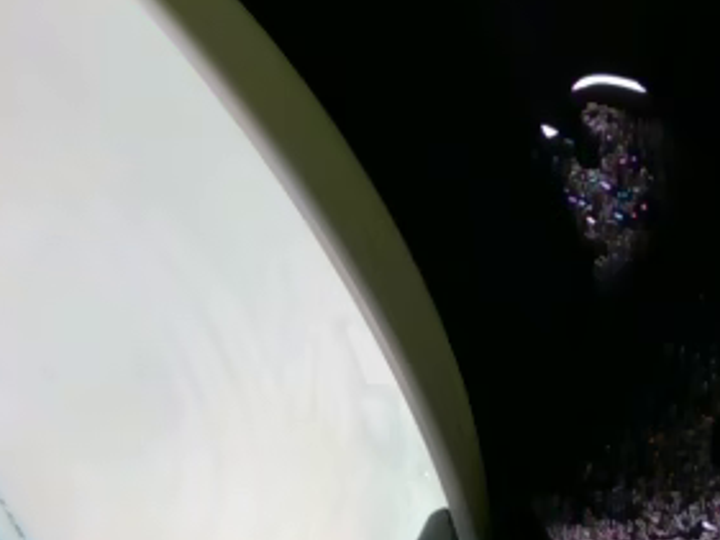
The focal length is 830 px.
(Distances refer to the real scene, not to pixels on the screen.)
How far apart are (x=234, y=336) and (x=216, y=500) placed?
0.032 m

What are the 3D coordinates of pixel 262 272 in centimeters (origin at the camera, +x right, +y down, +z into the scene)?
(-1.1, 0.0, 9.8)

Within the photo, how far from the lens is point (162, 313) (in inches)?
4.42

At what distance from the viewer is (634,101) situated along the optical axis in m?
0.068

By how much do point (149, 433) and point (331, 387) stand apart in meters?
0.038

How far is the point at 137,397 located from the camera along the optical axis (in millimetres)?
124

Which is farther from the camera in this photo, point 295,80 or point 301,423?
point 301,423

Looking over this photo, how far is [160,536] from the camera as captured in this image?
0.139 m

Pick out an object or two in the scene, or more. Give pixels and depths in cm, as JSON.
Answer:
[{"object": "smeared plate", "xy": [34, 323], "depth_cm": 12.8}]

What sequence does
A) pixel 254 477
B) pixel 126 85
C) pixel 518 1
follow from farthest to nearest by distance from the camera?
pixel 254 477
pixel 126 85
pixel 518 1

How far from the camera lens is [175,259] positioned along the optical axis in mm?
106

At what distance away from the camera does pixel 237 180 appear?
94 millimetres

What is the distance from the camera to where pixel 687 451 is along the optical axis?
3.19 inches

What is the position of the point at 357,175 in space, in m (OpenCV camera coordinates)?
(0.000, -0.010, 0.085)

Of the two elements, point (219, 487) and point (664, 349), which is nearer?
point (664, 349)

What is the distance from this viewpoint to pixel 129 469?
5.27 inches

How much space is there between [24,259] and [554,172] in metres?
0.080

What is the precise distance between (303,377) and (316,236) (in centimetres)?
2.5
